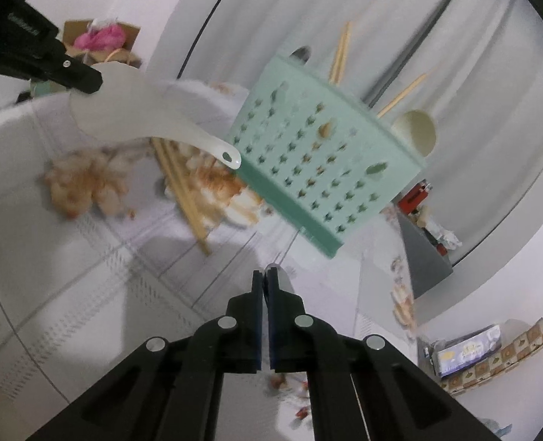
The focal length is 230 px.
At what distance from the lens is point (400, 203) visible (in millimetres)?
980

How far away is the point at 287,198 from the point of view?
0.803ft

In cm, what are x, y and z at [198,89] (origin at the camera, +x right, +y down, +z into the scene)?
(-14.7, -27.1, 40.3)

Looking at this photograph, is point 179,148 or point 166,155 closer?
point 166,155

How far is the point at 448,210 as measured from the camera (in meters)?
1.081

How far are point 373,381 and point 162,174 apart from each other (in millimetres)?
217

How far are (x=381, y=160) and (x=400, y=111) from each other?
34.54 inches

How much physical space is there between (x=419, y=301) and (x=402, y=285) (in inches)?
48.46

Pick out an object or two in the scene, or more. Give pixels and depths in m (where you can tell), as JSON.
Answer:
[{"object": "desk", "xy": [59, 292]}, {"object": "pale ladle", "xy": [415, 129], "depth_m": 0.197}, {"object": "green basket", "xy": [325, 153], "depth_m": 0.209}, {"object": "white rice paddle", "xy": [127, 111]}]

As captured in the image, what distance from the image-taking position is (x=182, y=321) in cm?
12.4

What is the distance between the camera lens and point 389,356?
2.28 inches

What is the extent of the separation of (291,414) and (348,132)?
22.8cm

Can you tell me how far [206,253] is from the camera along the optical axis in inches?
6.67

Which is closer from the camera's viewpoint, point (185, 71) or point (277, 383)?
point (277, 383)

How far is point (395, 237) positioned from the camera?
427 mm

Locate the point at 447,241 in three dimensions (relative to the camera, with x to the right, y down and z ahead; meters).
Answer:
(0.971, 0.116, 0.998)

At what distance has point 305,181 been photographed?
0.754 feet
